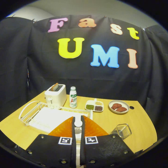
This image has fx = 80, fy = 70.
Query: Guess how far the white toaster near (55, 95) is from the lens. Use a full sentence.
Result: Looking through the camera, the white toaster near (55, 95) is about 18.9 inches away.
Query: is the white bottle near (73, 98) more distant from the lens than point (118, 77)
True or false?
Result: False
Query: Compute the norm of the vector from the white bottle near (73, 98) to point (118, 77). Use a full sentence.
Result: The estimated distance from point (118, 77) to the white bottle near (73, 98) is 25.1 inches.
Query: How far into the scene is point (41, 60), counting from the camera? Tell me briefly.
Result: The distance between the lens and point (41, 60) is 33.5 inches.
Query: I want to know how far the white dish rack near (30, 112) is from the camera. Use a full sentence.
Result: Looking through the camera, the white dish rack near (30, 112) is about 14.4 inches away.
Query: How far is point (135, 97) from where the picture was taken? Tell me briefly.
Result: In camera coordinates, point (135, 97) has a depth of 35.5 inches.
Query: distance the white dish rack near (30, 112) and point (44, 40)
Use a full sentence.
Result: The 3D distance between the white dish rack near (30, 112) and point (44, 40) comes to 40.1 inches.
